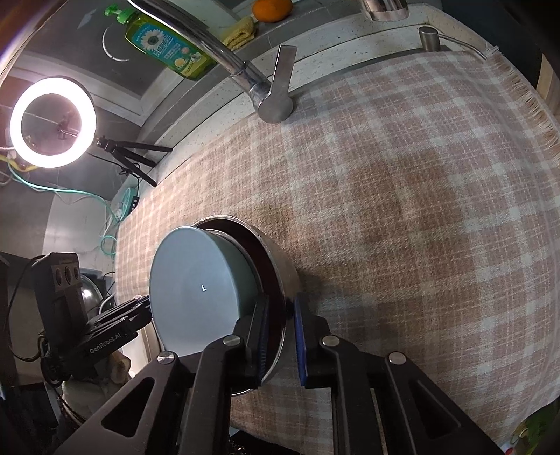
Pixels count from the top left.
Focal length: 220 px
**Question:** I'd like the distance from the camera to pixel <256, 139>.
**Answer:** approx. 10.2 in

**Question:** What's the camera depth reading for pixel <301, 62>?
**Answer:** approx. 11.6 in

**Question:** depth from camera for pixel <245, 246>
**Answer:** approx. 5.8 in

**Question:** At what distance from the camera does pixel <329, 211> appear?
**Answer:** approx. 7.5 in

**Question:** Need the closer of pixel <256, 413> and pixel <215, 198> to the camera.
**Answer:** pixel <256, 413>

